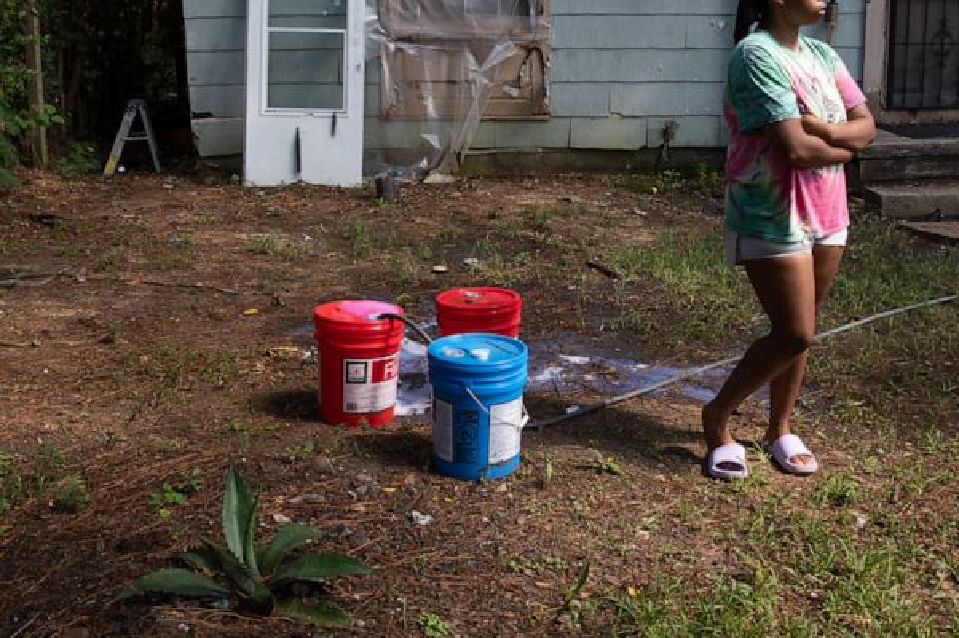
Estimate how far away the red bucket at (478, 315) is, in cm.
400.0
